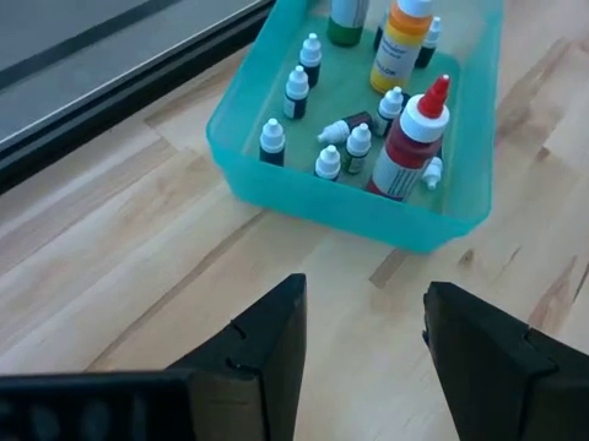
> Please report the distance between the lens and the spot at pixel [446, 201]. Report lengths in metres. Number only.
0.314
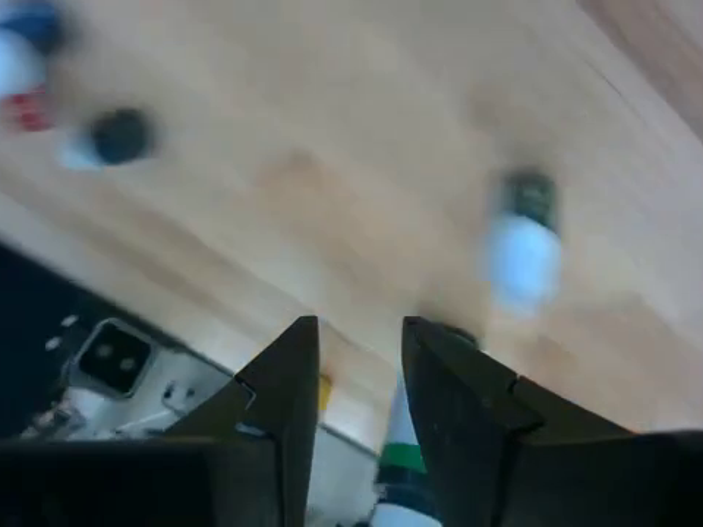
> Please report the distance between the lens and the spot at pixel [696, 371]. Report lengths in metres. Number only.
0.200
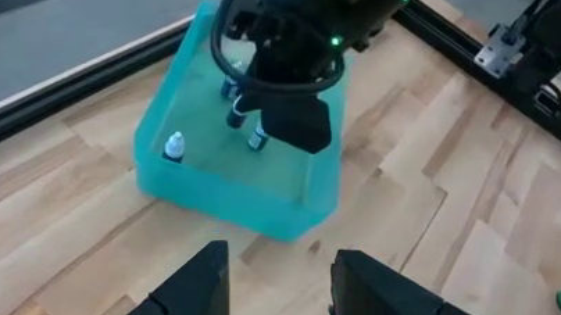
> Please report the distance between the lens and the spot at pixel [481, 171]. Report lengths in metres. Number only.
0.543
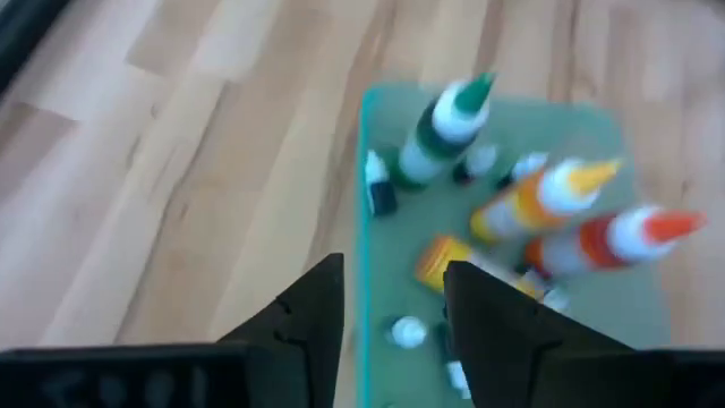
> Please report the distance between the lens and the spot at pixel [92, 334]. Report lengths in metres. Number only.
0.217
